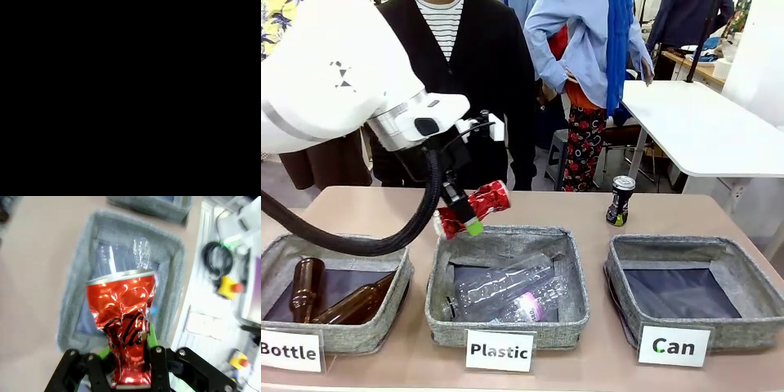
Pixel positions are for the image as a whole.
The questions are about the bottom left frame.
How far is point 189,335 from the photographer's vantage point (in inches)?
20.83

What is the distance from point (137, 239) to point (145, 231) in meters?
0.043

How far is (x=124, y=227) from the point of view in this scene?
0.999 ft

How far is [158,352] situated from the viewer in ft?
0.334

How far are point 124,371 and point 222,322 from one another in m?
0.469

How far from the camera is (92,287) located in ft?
0.371

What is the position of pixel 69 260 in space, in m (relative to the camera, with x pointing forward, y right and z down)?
(0.349, -0.156, -0.093)

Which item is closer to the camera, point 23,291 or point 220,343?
point 23,291

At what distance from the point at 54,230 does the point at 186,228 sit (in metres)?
0.379

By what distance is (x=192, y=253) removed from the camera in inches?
15.47

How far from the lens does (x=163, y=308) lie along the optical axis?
34.9cm

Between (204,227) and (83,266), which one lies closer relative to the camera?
(83,266)

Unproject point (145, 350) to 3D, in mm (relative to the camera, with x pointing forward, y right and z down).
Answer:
(115, 12, 44)

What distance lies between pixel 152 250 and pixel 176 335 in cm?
33.4

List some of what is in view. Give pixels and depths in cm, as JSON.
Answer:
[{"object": "red can", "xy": [123, 302], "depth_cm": 11.0}]

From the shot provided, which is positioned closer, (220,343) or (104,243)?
(104,243)

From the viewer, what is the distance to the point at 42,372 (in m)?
0.336

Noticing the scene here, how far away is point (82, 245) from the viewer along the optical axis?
25.1 cm
